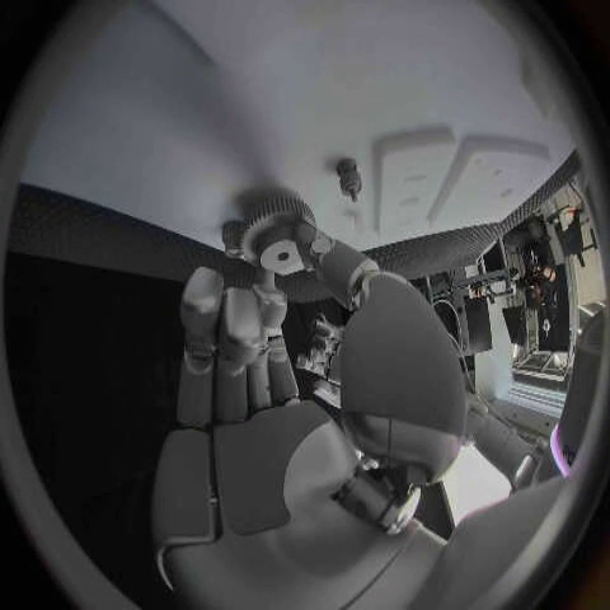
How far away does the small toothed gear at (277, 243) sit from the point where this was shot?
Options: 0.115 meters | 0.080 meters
0.115 meters
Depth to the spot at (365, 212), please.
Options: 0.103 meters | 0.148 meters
0.148 meters
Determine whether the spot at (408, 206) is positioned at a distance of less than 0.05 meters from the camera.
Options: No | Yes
No
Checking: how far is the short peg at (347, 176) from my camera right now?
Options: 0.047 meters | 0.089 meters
0.089 meters
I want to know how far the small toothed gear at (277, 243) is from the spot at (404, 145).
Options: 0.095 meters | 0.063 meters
0.095 meters
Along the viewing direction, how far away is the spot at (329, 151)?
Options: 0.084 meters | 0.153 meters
0.084 meters
